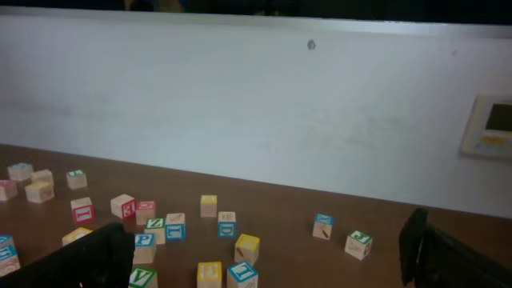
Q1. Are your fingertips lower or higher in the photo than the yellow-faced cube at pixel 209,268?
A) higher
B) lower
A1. A) higher

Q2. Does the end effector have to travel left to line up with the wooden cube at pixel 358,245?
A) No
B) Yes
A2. A) No

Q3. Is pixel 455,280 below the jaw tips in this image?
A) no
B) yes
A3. B) yes

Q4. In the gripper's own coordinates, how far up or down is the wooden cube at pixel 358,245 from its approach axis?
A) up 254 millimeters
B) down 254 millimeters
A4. B) down 254 millimeters

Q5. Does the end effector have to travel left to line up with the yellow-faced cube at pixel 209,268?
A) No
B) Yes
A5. B) Yes

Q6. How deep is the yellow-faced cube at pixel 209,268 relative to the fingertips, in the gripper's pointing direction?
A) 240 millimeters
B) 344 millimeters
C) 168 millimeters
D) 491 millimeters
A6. C) 168 millimeters

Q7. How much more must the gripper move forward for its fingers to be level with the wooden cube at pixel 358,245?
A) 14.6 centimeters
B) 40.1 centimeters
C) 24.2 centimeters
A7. C) 24.2 centimeters

